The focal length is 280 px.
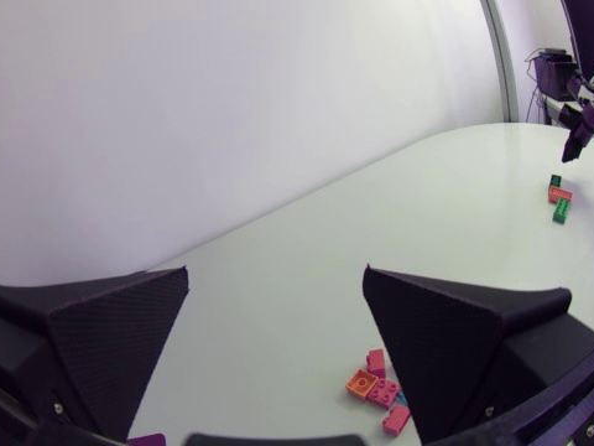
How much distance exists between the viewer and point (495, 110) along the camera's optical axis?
1090 mm

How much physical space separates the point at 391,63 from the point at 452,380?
981mm

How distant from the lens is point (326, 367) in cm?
37.2

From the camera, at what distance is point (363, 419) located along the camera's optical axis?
284mm

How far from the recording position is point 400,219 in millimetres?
610

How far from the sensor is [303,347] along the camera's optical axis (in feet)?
1.364

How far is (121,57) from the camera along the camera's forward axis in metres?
0.516

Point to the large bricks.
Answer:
(557, 195)

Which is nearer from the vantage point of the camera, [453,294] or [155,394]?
[453,294]

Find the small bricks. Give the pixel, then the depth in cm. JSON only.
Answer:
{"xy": [376, 387], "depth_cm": 30.2}

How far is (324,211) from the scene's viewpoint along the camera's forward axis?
0.752 metres

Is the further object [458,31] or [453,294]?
[458,31]

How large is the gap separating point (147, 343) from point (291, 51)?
31.19 inches

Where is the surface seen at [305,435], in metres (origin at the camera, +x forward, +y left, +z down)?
(0.286, -0.017, 0.273)

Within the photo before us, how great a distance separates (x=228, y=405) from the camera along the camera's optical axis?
0.351 meters

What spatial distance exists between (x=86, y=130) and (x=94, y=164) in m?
0.096

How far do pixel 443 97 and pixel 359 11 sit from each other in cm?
48.9

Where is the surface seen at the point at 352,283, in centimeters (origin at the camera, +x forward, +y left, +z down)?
(50.4, -10.2, 11.0)
